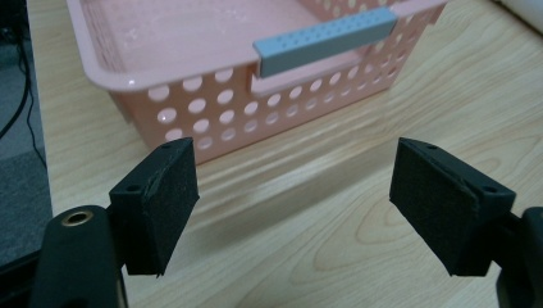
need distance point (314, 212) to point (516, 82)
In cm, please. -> About 23.3 cm
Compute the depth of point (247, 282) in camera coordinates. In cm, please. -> About 14.2 cm
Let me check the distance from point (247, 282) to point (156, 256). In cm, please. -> About 8.1 cm
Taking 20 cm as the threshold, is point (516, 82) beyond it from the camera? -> Yes
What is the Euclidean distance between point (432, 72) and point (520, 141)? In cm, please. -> About 8.8 cm
